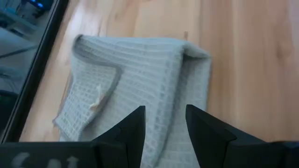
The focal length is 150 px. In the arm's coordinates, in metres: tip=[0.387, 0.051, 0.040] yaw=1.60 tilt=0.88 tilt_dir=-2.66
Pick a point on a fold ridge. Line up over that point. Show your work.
Fold ridge: at (163, 115)
Going straight down, the gripper lands at: (183, 122)
Error right in the picture ≈ -0.014 m
Error up in the picture ≈ 0.006 m
Picture right, in the arm's axes = (cos(yaw), sin(yaw)) = (cos(1.60), sin(1.60)) = (-0.029, 1.000)
Picture up, in the arm's axes = (-sin(yaw), cos(yaw)) = (-1.000, -0.029)
Move = error right × picture right + error up × picture up = -0.014 × (-0.029, 1.000) + 0.006 × (-1.000, -0.029) = (-0.006, -0.014) m
Goal = tip + move = (0.387, 0.051) + (-0.006, -0.014) = (0.381, 0.037) m
Length of the move = √((-0.006)² + (-0.014)²) = 0.015 m
Lined up to begin with (within 0.02 m)? 0.015 < 0.02, so yes
